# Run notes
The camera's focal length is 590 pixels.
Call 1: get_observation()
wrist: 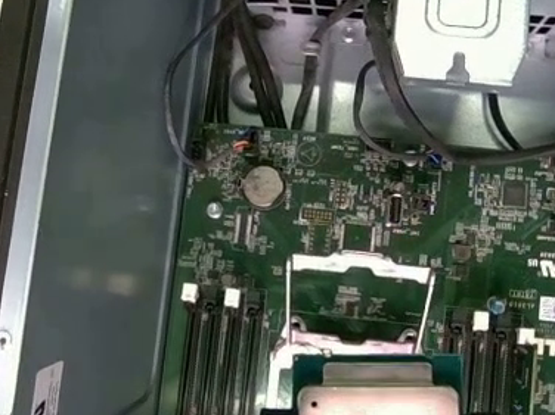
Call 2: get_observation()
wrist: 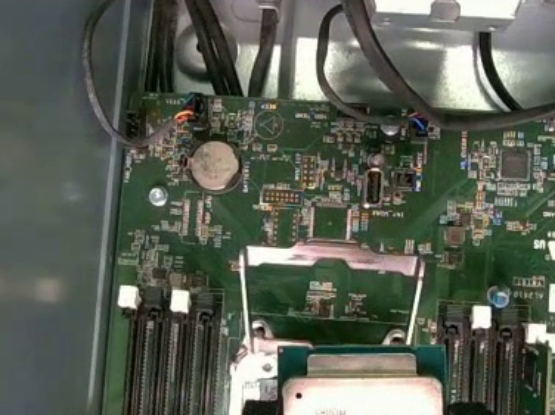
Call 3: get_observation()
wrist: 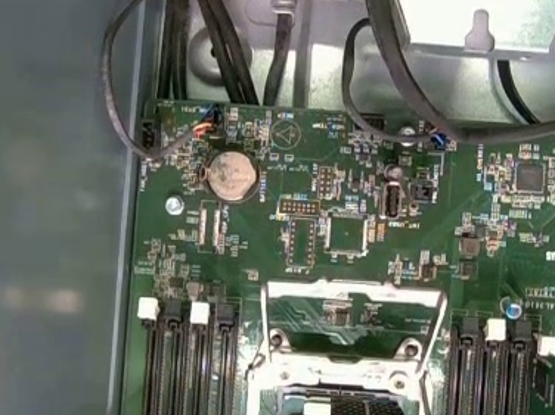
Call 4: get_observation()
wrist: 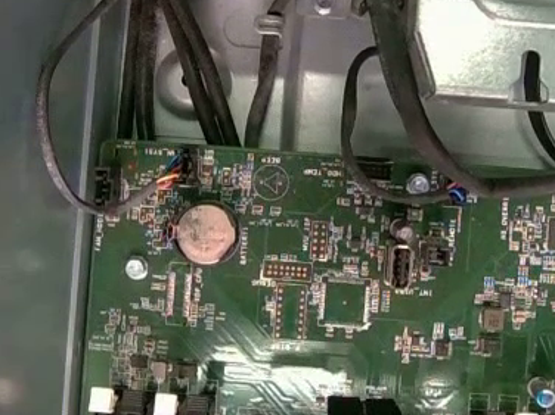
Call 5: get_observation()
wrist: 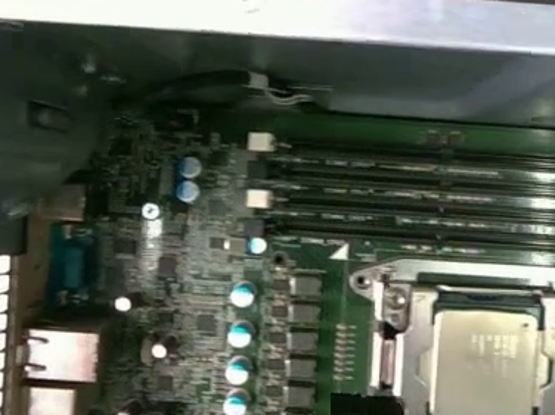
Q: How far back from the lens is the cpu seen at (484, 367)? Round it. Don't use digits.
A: eight inches
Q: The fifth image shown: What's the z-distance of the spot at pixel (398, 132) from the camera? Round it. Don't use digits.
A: nine inches
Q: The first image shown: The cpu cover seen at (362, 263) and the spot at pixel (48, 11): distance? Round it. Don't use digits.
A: seven inches
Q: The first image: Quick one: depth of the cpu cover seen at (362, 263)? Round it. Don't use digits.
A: eleven inches
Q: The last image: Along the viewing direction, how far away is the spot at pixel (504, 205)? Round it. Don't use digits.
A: nine inches
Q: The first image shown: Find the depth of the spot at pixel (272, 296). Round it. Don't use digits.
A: eleven inches
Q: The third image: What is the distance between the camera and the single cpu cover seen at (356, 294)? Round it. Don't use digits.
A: ten inches
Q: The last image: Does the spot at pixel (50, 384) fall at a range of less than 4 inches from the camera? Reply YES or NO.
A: NO
